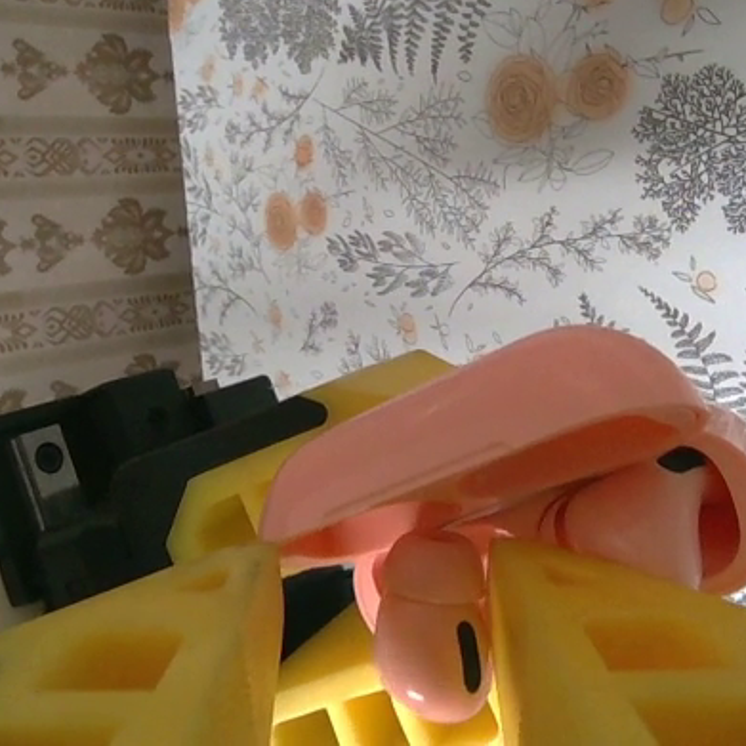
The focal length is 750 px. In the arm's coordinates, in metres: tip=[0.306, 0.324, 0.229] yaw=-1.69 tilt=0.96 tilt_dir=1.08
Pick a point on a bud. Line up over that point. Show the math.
Bud: pixel (430, 634)
Going straight down, the gripper lands at: (398, 566)
Error right in the picture ~ 0.008 m
Error up in the picture ~ -0.005 m
Picture right, in the arm's axes = (cos(yaw), sin(yaw)) = (cos(-1.69), sin(-1.69)) = (-0.119, -0.993)
Picture up, in the arm's axes = (-sin(yaw), cos(yaw)) = (0.993, -0.119)
Move = error right * picture right + error up * picture up = 0.008 * (-0.119, -0.993) + (-0.005) * (0.993, -0.119) = (-0.006, -0.007) m
Goal = tip + move = (0.306, 0.324) + (-0.006, -0.007) = (0.300, 0.317) m
Length of the move = sqrt((-0.006)**2 + (-0.007)**2) = 0.009 m
Lined up already (within 0.02 m)? 0.009 < 0.02, so yes
